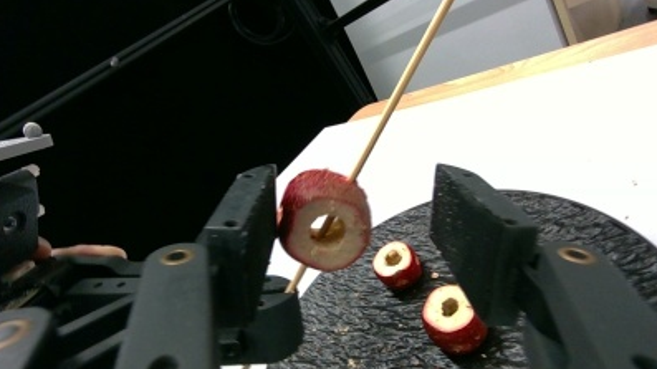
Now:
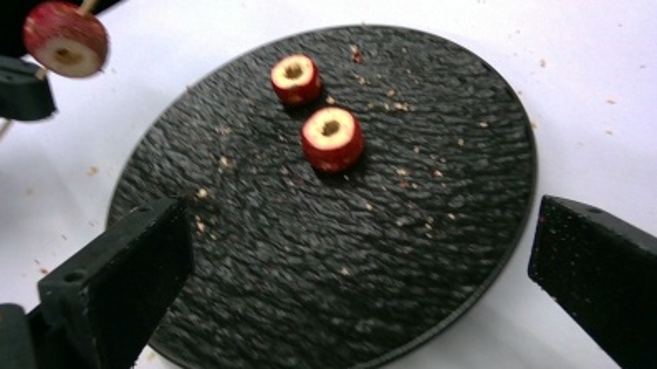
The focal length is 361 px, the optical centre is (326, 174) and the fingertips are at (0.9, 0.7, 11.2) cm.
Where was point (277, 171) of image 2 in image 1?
[408, 363]
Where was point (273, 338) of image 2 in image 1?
out of view
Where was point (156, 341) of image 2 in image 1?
out of view
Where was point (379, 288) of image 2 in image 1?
out of view
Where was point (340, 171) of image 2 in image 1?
[474, 349]
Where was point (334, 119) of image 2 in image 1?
[449, 296]
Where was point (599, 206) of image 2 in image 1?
out of view
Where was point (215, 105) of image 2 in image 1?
[328, 305]
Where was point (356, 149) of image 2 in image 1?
[482, 323]
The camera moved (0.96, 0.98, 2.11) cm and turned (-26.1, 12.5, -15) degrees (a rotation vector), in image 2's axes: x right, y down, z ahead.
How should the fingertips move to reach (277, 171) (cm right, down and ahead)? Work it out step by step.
In image 1: (408, 363)
Lens distortion: small
Without the rotation = (408, 363) rotated by (26.1, -12.5, 15) degrees = (298, 186)
Parallax in x = 298 - 277 = 21 px
Pixels from centre = 298 - 326 = -28 px
Depth = (focal length * move right - pixels from centre * move ahead) / parallax = (361 * 0.96 - (-28) * 2.11) / 21 = (346.56 - (-59.08)) / 21 = 405.64 / 21 = 19.3 cm
Right of the camera = (x - centre x) * depth / focal length = (277 - 326) * 19.3 / 361 = -2.6 cm
Down from the camera = (y - centre y) * depth / focal length = (171 - 174) * 19.3 / 361 = -0.2 cm
Offset = (right, down, depth) - fingertips = (-2.6, -0.2, 19.3) - (0.9, 0.7, 11.2) = (-3.5, -0.9, 8.1) cm
If I closed now, would that point be between the fingertips? no
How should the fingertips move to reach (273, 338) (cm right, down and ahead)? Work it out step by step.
In image 1: out of view, so can't triangulate
Estimated depth: about 13.0 cm
Right of the camera = (x - centre x) * depth / focal length = (273 - 326) * 13.0 / 361 = -1.9 cm
Down from the camera = (y - centre y) * depth / focal length = (338 - 174) * 13.0 / 361 = 5.9 cm
Offset = (right, down, depth) - fingertips = (-1.9, 5.9, 13.0) - (0.9, 0.7, 11.2) = (-2.8, 5.2, 1.8) cm
If I closed now, would that point be between the fingertips? no
